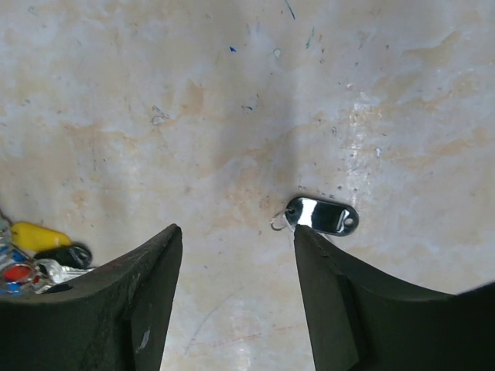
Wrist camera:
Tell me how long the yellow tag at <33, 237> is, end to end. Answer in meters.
around 0.04 m
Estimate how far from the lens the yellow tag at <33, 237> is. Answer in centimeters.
Close to 23 cm.
